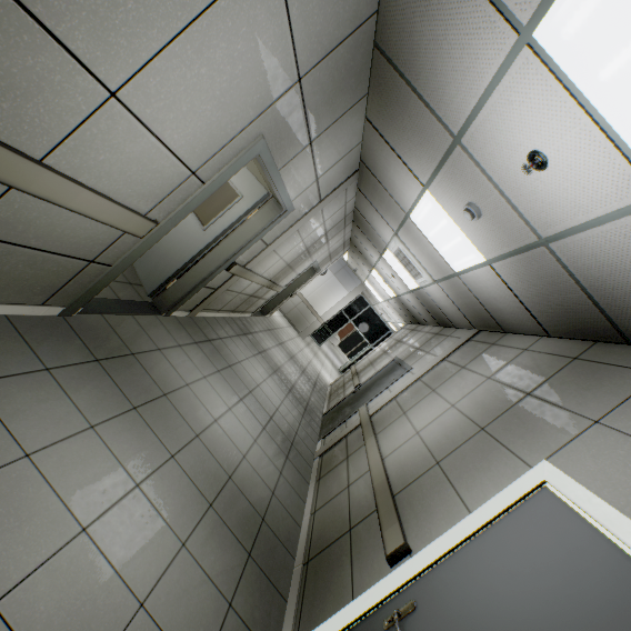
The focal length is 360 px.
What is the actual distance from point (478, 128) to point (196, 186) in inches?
81.2

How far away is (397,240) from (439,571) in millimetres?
4621

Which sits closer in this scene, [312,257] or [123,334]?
[123,334]

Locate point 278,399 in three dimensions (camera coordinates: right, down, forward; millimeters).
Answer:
(-657, 1490, 6246)

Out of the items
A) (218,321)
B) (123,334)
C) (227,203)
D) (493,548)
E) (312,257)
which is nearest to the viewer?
(493,548)

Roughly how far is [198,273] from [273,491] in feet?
8.99

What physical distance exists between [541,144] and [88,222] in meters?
2.79

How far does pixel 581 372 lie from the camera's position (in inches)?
109

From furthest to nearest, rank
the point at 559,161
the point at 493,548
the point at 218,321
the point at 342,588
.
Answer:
1. the point at 218,321
2. the point at 342,588
3. the point at 559,161
4. the point at 493,548

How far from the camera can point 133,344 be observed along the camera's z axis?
3537 millimetres

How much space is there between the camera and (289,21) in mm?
2058

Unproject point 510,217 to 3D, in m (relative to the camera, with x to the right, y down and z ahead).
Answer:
(1.53, -0.77, 2.81)

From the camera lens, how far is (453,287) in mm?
5107

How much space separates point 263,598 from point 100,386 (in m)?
2.03

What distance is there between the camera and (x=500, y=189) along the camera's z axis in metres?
2.70

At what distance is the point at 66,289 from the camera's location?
8.90ft

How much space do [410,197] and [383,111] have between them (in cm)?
110

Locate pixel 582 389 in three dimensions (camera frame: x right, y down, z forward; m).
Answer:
(1.95, 0.54, 2.59)

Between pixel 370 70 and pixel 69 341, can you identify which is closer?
pixel 69 341

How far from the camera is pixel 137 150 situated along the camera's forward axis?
2070 millimetres

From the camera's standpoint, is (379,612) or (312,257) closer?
(379,612)

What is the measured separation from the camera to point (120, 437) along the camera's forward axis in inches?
99.9

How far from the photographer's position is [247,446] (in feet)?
13.3
